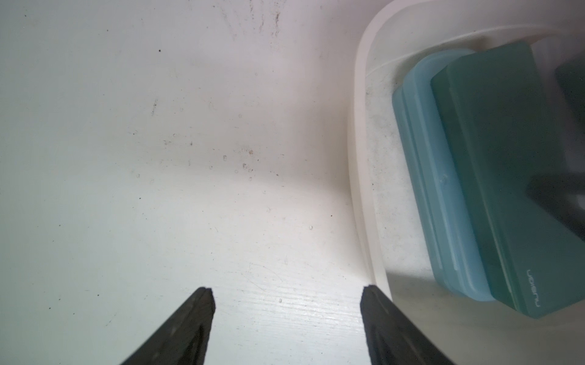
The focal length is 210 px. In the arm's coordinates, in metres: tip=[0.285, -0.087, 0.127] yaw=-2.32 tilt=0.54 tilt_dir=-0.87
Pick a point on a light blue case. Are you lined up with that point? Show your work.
Light blue case: pixel (421, 173)
Where the gripper would land: (281, 239)
Error right in the picture ~ 0.137 m
Error up in the picture ~ 0.063 m
Picture right, in the arm's axes = (cos(yaw), sin(yaw)) = (cos(-2.32), sin(-2.32)) = (-0.681, -0.732)
Picture up, in the arm's axes = (-sin(yaw), cos(yaw)) = (0.732, -0.681)
Move = error right * picture right + error up * picture up = 0.137 * (-0.681, -0.732) + 0.063 * (0.732, -0.681) = (-0.047, -0.143) m
New position = tip + move = (0.285, -0.087) + (-0.047, -0.143) = (0.238, -0.230) m
Length of the move = sqrt((-0.047)**2 + (-0.143)**2) = 0.151 m
Lined up (within 0.02 m)? 0.151 >= 0.02, so no
